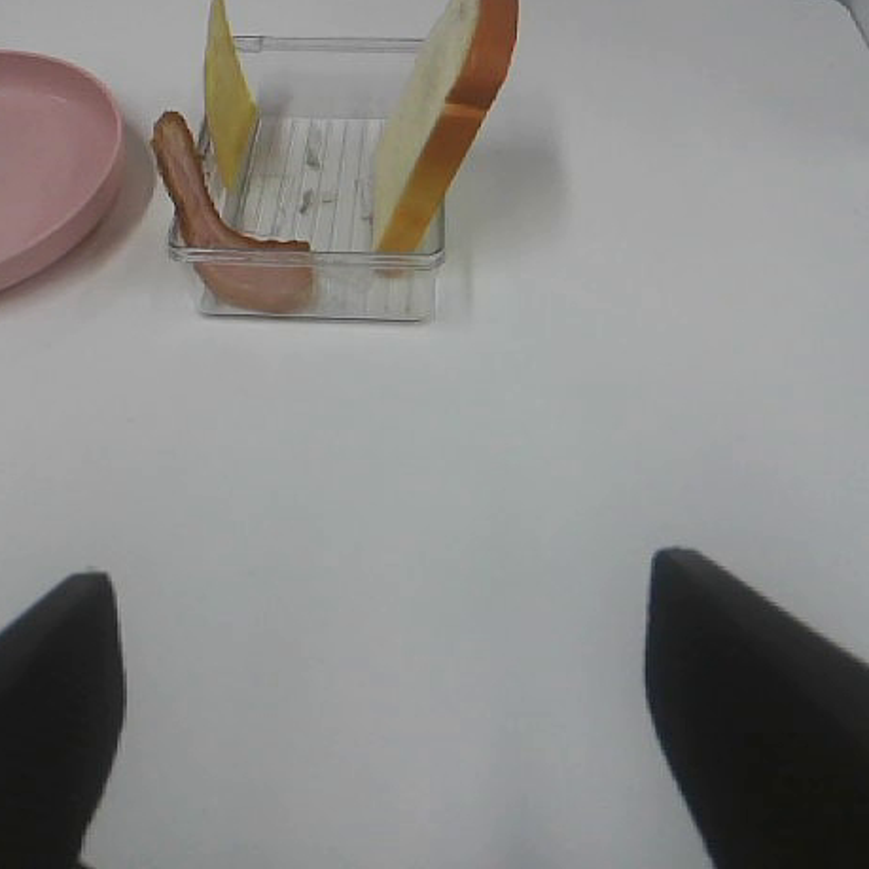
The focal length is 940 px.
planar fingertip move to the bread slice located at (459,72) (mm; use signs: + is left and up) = -46, 50
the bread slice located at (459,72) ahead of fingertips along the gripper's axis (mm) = 334
